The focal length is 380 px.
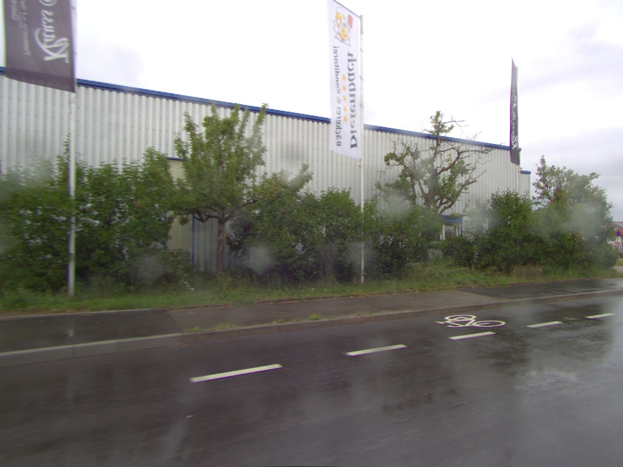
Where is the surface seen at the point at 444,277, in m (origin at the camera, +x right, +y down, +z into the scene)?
(4.10, 1.31, 11.92)

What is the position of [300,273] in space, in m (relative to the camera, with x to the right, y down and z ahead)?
(-0.31, 1.04, 10.33)

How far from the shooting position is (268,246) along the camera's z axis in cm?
903

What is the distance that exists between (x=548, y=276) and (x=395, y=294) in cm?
769

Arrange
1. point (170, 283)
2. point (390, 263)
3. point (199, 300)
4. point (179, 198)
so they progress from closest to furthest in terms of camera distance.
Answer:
1. point (199, 300)
2. point (179, 198)
3. point (170, 283)
4. point (390, 263)

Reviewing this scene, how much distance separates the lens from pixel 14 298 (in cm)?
675

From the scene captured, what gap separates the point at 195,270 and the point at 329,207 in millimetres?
4331

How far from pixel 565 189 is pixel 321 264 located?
21841 millimetres

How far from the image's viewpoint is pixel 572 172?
26.5 meters

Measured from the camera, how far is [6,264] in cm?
850

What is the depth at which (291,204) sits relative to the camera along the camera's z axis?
31.3 feet

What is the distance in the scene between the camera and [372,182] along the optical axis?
15513 millimetres

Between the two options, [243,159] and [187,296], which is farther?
[243,159]

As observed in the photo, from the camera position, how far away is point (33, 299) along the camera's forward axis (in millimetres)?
6989

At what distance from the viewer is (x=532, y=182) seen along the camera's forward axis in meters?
28.7

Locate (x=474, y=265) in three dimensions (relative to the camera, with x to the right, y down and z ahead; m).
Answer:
(6.06, 1.16, 14.40)

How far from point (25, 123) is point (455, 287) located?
1289cm

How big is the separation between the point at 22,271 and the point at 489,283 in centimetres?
1205

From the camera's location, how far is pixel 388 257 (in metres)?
11.7

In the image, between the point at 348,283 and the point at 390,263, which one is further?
the point at 390,263

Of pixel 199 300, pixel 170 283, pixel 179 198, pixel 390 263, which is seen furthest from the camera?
pixel 390 263

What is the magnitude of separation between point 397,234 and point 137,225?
7.64 metres

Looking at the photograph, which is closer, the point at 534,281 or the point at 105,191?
the point at 105,191
